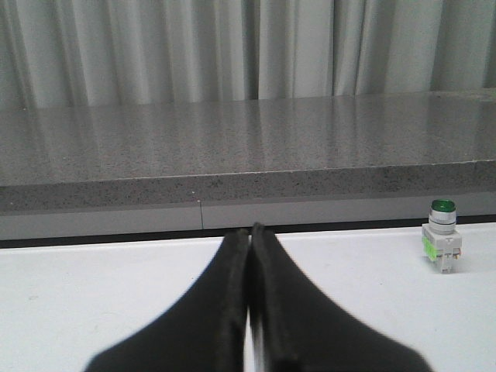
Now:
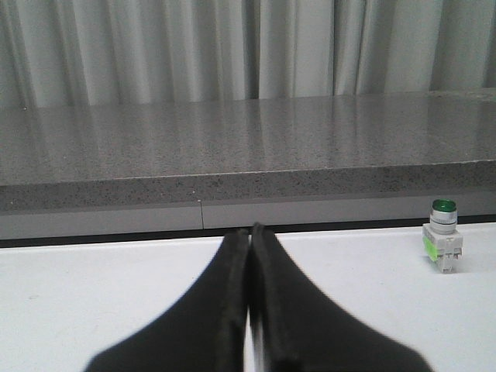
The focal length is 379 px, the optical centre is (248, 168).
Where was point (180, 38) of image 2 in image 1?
[179, 39]
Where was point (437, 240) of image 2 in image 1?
[436, 240]
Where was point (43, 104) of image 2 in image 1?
[42, 105]
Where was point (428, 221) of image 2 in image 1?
[427, 221]
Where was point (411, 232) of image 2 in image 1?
[411, 232]
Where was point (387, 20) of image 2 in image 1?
[386, 21]
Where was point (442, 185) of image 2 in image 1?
[441, 185]
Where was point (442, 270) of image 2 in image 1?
[442, 270]
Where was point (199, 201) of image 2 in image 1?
[199, 202]
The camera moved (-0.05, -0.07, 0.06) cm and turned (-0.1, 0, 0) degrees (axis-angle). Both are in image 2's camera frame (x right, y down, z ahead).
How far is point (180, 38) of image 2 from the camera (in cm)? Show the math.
Match in image 1: (179, 39)
Lens distortion: small
With the camera's turn undone = (179, 39) rotated by (0.1, 0, 0) degrees = (179, 38)
Shift in x = 179 - 180 = -1 px, too small to triangulate
Depth by eye ≈ 104.9 cm
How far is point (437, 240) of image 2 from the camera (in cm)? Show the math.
Match in image 1: (436, 240)
Lens distortion: small
With the camera's turn undone = (436, 240) rotated by (0.1, 0, 0) degrees = (436, 239)
Shift in x = 436 - 437 = -1 px, too small to triangulate
Depth by eye ≈ 42.9 cm
